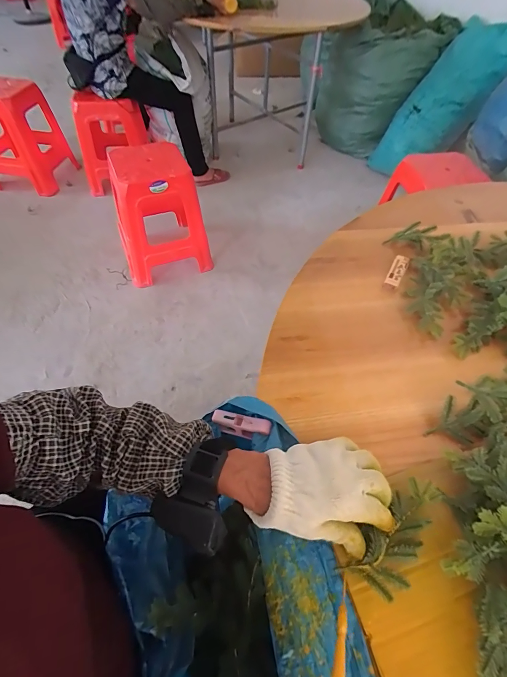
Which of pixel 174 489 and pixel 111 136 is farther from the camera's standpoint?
pixel 111 136

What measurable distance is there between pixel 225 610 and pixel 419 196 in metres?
0.781

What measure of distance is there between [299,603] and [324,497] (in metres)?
0.096

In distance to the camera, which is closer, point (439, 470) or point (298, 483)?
point (298, 483)

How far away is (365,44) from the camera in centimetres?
209.8

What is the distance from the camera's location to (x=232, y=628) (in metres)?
0.392

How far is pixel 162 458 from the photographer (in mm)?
318

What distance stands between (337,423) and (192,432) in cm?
17.3

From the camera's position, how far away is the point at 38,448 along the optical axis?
29.0 cm

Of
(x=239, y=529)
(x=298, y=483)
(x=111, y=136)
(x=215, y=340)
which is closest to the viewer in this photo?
(x=298, y=483)

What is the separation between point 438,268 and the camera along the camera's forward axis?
52.7 centimetres

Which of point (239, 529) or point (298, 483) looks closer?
point (298, 483)

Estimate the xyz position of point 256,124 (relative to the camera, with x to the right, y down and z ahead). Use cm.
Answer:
(2.1, -145.3, 228.3)

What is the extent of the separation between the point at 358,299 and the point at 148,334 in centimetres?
101.2

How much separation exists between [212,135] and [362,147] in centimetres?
114.0

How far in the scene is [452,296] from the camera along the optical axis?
50.8 centimetres

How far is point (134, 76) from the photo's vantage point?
1.459 m

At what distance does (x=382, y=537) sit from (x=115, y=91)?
1.877 meters

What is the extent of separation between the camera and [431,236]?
58.4cm

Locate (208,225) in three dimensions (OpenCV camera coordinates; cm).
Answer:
(-22.8, -56.8, 169.5)

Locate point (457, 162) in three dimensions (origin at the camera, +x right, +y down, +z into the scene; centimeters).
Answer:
(88.2, -76.1, 145.7)

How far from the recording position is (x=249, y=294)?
1584 mm

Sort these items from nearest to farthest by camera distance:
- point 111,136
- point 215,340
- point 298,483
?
point 298,483 → point 215,340 → point 111,136
